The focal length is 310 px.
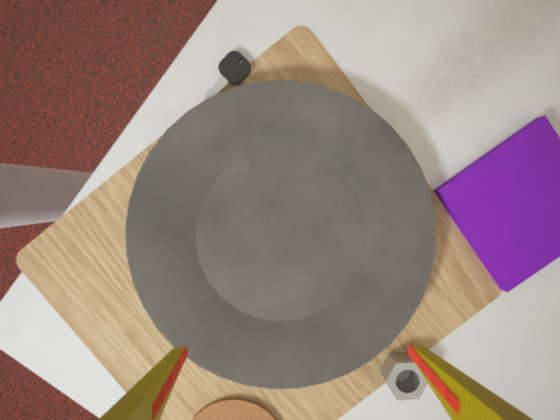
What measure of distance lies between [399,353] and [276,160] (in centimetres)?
20.0

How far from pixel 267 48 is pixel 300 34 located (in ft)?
0.10

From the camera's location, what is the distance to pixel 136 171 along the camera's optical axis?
0.26 m

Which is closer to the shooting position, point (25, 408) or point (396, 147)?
point (396, 147)

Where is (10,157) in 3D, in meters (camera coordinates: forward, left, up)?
(1.086, 0.956, 0.187)

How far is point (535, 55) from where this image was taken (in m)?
0.26

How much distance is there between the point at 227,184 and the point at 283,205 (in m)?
0.05

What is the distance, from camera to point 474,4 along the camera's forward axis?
0.26m

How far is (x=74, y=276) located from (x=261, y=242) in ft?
0.54

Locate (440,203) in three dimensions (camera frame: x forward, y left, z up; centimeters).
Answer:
(26.5, -13.9, 0.6)

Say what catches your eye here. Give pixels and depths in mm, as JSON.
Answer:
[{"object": "key", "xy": [230, 72], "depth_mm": 254}, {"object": "nut", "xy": [406, 385], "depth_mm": 266}, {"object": "tile", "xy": [511, 204], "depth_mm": 256}, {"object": "plate", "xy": [281, 234], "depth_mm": 261}]

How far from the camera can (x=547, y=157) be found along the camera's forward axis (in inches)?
10.02

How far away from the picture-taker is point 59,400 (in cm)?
113.8

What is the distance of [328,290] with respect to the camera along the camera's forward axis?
0.26m

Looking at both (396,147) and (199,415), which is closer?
(396,147)

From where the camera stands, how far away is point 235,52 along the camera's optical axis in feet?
0.83

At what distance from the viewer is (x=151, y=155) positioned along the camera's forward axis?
245mm
